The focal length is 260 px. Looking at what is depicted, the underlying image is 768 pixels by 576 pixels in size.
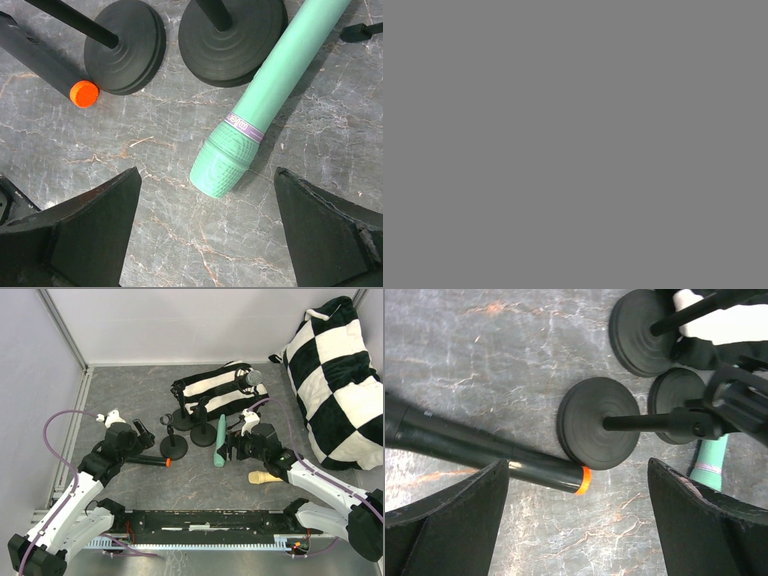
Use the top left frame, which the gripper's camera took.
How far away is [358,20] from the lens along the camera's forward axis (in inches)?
8.12

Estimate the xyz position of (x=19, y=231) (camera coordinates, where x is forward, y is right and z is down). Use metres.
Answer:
(0.063, -0.040, 0.021)

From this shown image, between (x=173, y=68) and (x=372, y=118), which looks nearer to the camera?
(x=372, y=118)

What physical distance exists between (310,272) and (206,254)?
17.4cm

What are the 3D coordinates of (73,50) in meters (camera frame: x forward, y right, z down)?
(0.360, -0.159, -0.127)

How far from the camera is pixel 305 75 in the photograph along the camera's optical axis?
0.22 metres

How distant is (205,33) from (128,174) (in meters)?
0.18

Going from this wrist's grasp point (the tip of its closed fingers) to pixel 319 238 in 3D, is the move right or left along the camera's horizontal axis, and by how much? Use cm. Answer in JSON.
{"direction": "right", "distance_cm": 3.6}

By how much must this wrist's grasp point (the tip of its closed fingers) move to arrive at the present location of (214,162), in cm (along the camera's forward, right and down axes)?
(6.1, 1.0, -0.2)

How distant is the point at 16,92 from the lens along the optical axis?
0.41 meters

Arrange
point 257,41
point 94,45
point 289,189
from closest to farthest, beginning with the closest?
point 289,189 < point 257,41 < point 94,45

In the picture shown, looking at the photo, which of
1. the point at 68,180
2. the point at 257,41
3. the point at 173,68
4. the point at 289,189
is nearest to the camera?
the point at 289,189

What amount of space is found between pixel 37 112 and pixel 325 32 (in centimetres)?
38.0

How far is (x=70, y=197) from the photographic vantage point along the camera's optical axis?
1.133ft

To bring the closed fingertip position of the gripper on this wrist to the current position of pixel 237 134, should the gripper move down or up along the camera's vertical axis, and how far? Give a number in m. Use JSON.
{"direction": "up", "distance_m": 0.025}

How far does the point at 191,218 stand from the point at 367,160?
0.556ft

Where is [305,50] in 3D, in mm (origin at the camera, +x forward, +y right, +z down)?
(199, 90, -74)

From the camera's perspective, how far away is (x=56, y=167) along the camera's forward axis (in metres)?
0.36

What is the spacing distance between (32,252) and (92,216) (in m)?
0.03

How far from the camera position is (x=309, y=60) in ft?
0.67

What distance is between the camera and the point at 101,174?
1.062ft

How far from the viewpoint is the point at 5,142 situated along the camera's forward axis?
1.367 feet

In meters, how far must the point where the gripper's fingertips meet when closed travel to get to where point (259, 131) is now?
0.08

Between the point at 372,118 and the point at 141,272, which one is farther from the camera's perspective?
the point at 141,272

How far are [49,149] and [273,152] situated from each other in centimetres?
30.3

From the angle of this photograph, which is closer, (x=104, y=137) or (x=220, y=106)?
(x=220, y=106)

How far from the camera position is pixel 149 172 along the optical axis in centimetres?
29.1
